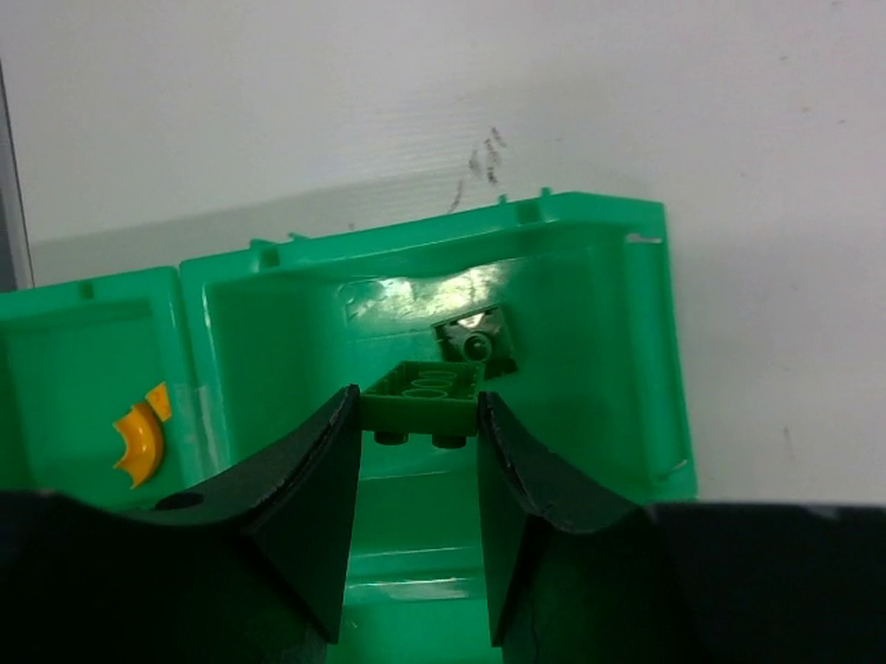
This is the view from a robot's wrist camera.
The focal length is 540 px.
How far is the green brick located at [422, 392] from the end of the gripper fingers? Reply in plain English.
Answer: The green brick located at [422, 392] sits 0.003 m from the gripper's fingertips.
